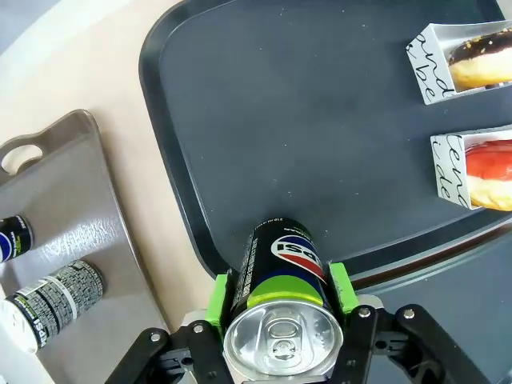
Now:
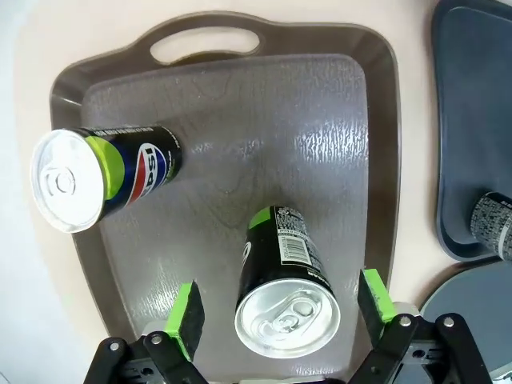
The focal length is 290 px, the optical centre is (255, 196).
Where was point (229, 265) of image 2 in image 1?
hidden
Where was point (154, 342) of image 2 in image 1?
on the gripper
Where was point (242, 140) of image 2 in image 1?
[53, 216]
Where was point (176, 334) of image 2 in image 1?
on the gripper
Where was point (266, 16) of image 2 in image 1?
[47, 124]
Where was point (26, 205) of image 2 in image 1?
out of view
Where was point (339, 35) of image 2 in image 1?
[70, 123]
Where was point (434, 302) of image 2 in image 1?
hidden
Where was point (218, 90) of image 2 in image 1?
[36, 186]
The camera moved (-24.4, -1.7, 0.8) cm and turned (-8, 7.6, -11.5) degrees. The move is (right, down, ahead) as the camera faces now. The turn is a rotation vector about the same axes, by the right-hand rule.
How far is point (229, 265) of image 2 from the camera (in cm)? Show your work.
In image 1: hidden, so can't triangulate
Depth by eye ≈ 25.7 cm
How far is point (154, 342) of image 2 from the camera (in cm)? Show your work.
In image 1: it moves with the camera, so can't triangulate
Depth by eye ≈ 9.0 cm
